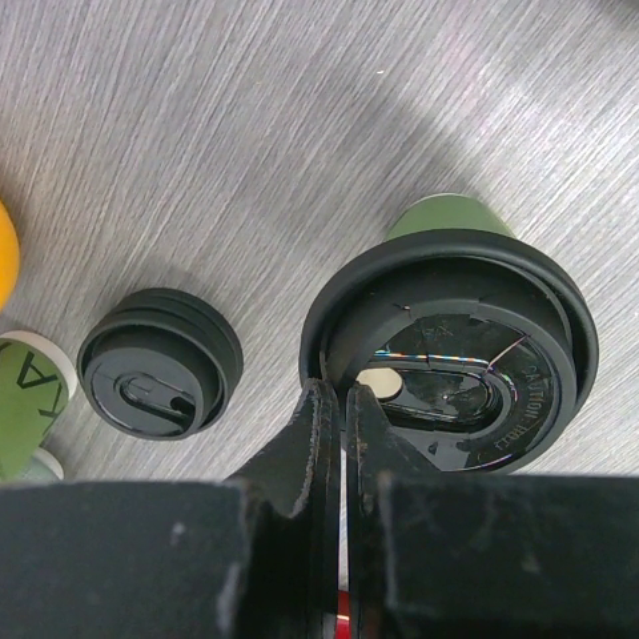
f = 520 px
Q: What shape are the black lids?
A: The black lids are round.
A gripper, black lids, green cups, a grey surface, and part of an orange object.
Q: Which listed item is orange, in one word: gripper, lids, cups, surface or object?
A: Object
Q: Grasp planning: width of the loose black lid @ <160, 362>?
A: approx. 9.1cm
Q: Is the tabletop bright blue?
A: No, the tabletop is grey with a streaked pattern.
